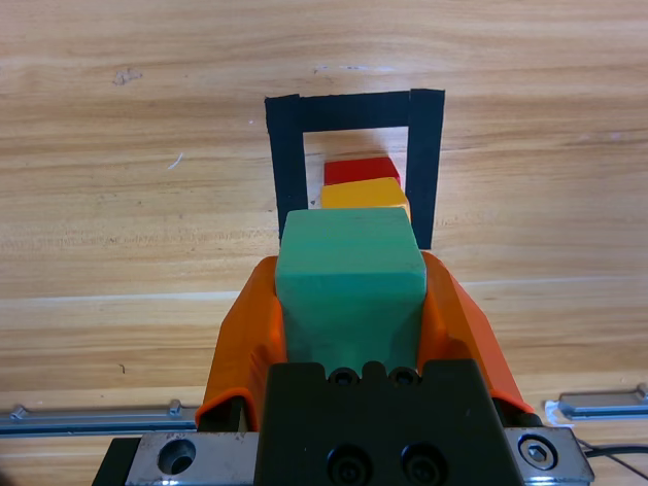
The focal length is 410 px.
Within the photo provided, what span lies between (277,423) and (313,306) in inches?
1.85

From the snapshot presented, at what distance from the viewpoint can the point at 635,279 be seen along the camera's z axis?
28.8 centimetres

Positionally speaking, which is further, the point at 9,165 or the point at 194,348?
the point at 194,348

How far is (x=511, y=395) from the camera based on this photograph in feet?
0.270

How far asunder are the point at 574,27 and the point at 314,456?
25.3cm

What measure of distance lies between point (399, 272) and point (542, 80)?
18.9 cm

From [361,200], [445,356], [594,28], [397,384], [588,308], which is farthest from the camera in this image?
[588,308]

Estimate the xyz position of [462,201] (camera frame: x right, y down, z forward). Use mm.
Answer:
(89, -27, 261)

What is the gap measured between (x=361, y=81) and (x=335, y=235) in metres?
0.138

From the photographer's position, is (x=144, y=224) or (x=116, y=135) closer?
(x=116, y=135)

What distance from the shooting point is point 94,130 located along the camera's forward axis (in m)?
0.239

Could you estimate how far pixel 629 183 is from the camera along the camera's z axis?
0.256m

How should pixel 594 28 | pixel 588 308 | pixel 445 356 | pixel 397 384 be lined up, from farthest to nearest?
pixel 588 308
pixel 594 28
pixel 445 356
pixel 397 384

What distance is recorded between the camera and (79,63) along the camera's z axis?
0.731ft

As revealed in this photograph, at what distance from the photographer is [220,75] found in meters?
0.226

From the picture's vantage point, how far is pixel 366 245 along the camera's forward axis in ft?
0.384

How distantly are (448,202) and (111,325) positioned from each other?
0.260 meters

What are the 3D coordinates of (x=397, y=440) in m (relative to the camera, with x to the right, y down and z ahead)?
(0.012, 0.031, 0.064)

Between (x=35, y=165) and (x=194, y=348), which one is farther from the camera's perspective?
(x=194, y=348)

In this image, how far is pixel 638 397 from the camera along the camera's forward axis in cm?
33.7

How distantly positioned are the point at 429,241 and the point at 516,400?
197 millimetres

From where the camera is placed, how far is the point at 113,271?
0.927ft

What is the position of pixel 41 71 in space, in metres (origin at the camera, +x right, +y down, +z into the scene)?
(-0.158, -0.096, 0.224)
